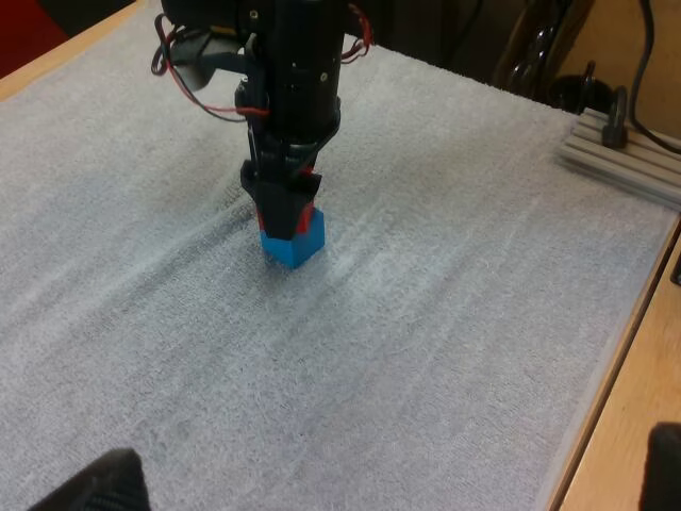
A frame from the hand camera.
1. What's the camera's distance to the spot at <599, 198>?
0.596 m
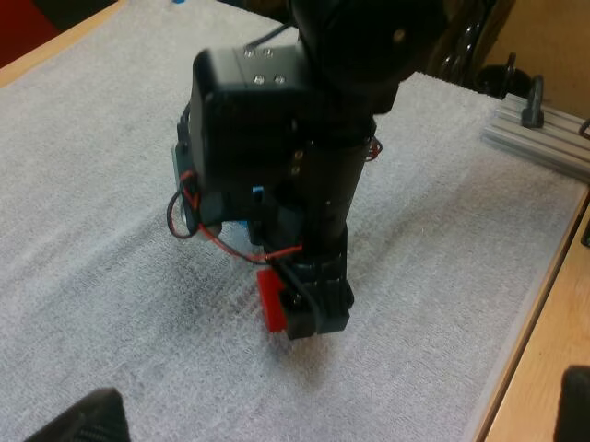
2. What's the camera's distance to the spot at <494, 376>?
0.444 m
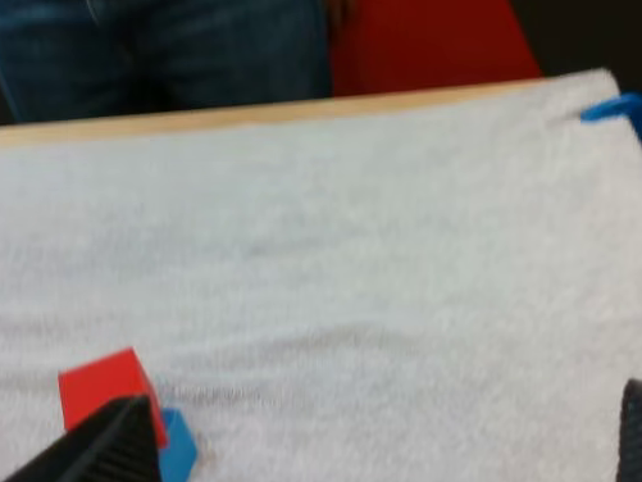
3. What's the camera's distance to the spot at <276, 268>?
0.548 m
